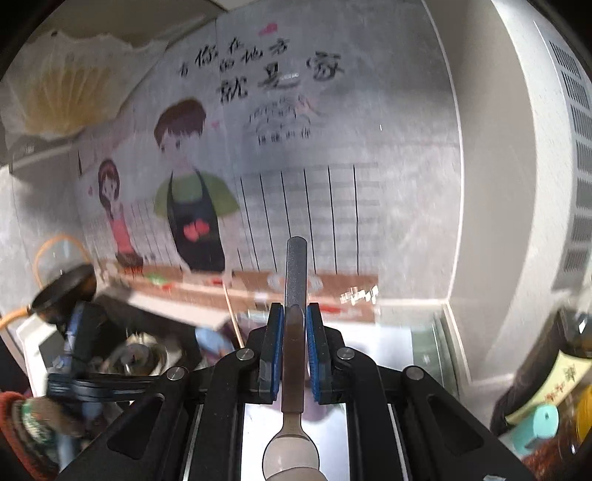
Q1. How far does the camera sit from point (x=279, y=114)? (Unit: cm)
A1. Depth: 33.1 centimeters.

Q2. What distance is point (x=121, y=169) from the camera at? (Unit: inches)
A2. Close to 19.6 inches.

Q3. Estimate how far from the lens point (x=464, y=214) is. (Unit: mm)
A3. 291 millimeters or so.

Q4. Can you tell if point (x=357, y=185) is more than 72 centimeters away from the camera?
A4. No

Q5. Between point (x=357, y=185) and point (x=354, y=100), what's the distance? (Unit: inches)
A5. Somewhere around 5.6 inches.

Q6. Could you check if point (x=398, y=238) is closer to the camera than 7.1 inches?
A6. No

